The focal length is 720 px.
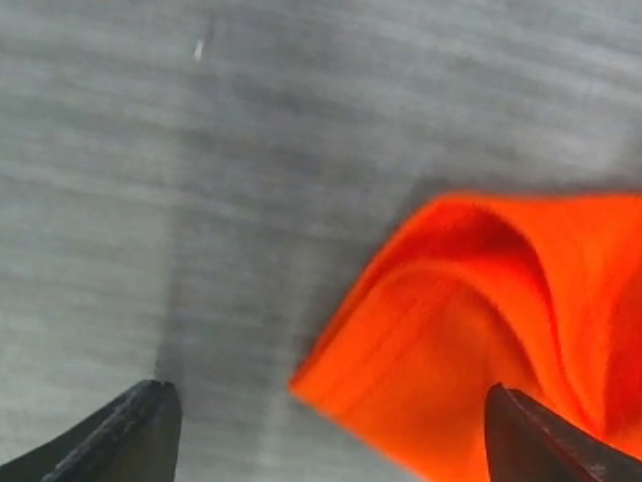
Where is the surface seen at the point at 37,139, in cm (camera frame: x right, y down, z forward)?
(-5.4, -1.9, 14.2)

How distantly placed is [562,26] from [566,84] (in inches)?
0.45

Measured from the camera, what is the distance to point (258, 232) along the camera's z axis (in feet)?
0.48

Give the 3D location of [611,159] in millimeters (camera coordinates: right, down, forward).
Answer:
(61, -17, 151)

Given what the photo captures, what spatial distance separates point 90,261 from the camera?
146mm

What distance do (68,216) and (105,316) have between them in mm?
21

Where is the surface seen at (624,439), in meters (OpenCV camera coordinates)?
(0.060, 0.039, 0.136)

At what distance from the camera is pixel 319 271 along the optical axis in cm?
15.0

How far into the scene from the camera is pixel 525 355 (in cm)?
14.2

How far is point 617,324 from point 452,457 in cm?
4.4

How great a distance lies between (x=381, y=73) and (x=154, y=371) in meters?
0.08

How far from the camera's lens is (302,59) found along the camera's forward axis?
5.66 inches

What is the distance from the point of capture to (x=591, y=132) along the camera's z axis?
0.492 feet

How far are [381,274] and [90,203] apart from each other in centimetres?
6.0

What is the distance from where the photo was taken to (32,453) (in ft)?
0.33

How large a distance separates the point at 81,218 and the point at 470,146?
3.13 inches

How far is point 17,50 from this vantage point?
0.459 feet

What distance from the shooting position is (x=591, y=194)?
0.498 feet
